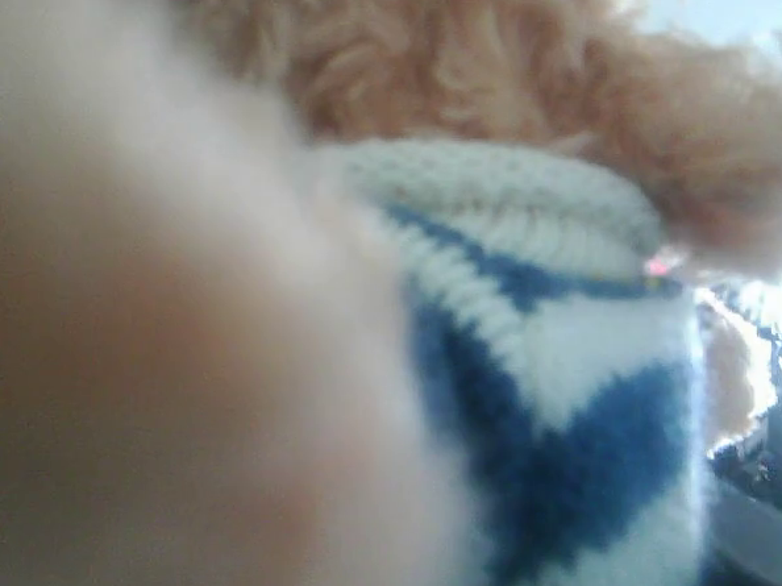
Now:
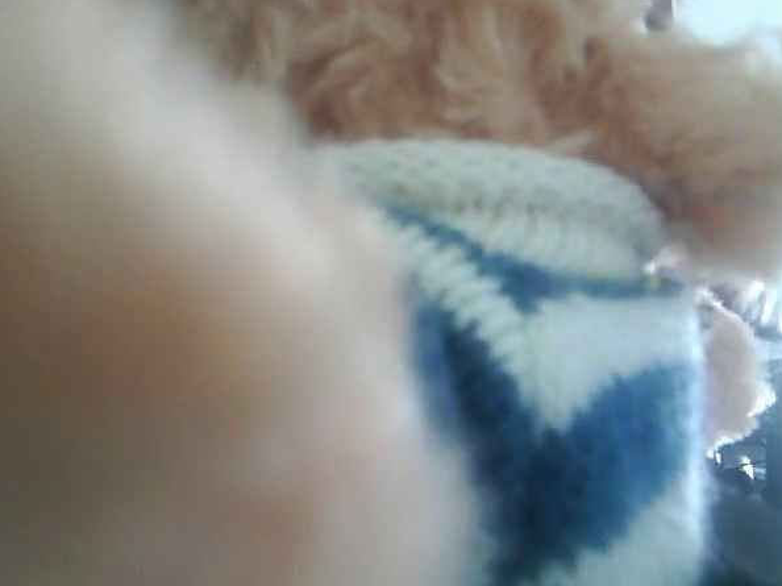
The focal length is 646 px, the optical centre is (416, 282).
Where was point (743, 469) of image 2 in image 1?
hidden
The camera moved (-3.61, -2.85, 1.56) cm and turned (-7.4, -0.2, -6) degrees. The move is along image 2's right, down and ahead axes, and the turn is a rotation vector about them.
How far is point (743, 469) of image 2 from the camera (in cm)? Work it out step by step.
Same point in image 1: hidden, so can't triangulate
Depth ≈ 115.7 cm
